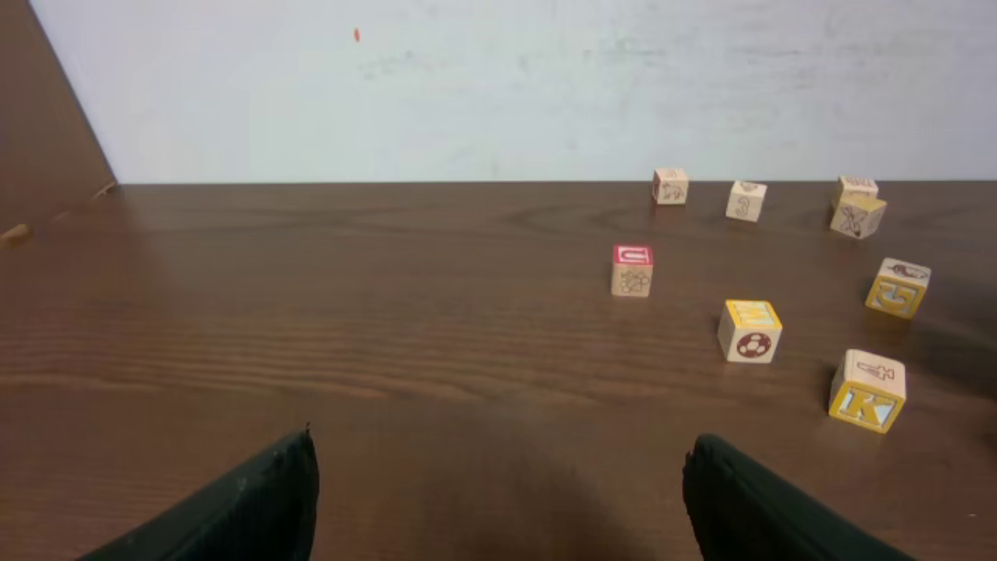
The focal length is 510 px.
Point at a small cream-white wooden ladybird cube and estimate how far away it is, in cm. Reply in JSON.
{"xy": [750, 332], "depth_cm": 32.5}
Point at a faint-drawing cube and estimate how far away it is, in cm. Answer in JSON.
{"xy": [870, 376], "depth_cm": 28.2}
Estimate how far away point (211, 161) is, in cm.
62.6
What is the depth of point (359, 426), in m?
0.309
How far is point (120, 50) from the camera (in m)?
0.558
